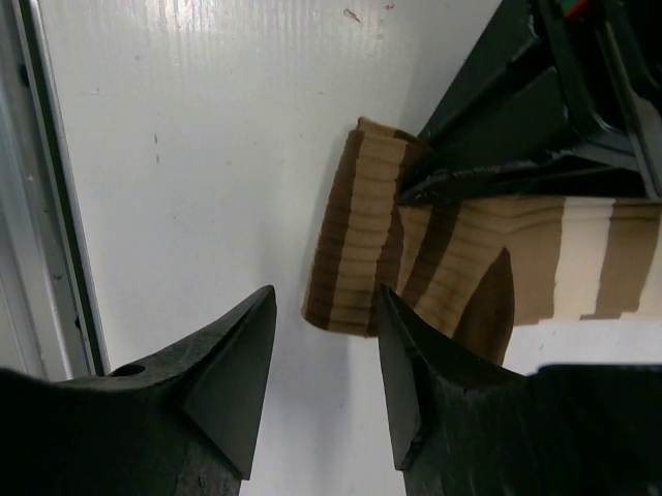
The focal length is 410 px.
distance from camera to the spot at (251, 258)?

around 0.179 metres

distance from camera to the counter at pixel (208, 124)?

around 0.158 metres

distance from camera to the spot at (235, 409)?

around 0.095 metres

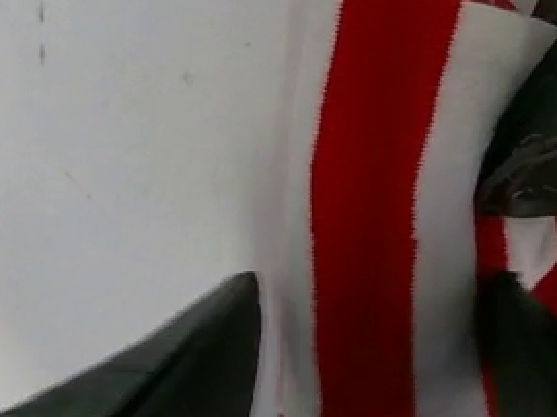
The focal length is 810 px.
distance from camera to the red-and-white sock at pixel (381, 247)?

around 0.131 metres

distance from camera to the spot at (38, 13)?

around 0.156 metres

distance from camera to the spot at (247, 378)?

around 0.137 metres

